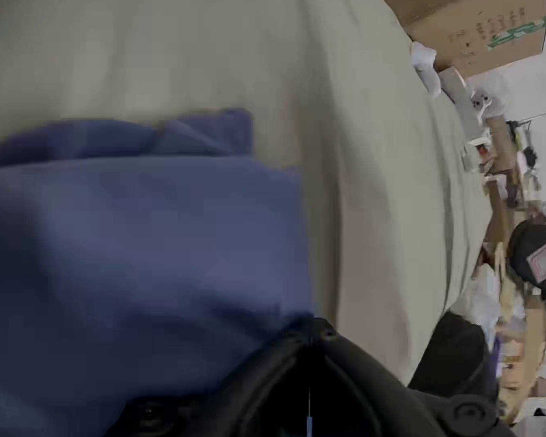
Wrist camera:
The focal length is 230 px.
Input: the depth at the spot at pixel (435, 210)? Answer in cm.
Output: 21.2 cm.
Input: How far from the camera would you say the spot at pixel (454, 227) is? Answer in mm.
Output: 241 mm.
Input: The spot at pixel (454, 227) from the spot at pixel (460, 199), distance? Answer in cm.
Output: 9.5 cm.
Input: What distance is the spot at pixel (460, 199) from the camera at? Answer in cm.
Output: 29.2 cm.
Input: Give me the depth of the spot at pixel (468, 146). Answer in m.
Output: 0.523 m.
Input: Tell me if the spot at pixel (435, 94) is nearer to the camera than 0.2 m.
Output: Nope.
